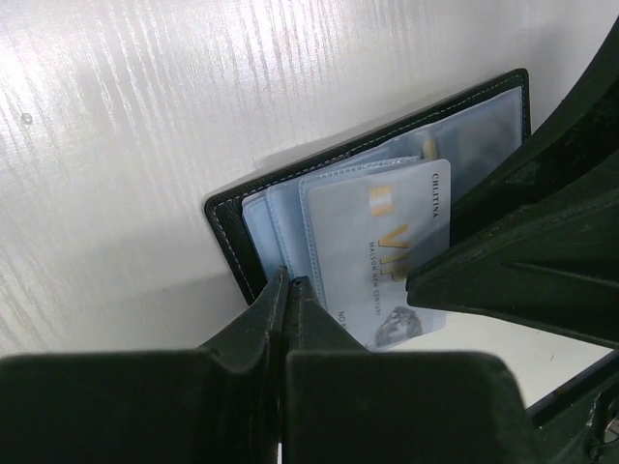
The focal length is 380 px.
Q: Is the card holder at <224, 207> left or right of the robot hand?
A: Easy: left.
Q: fingertips to the card holder at <224, 207>, forward component along the approach axis only?
A: It's 1.5 cm.
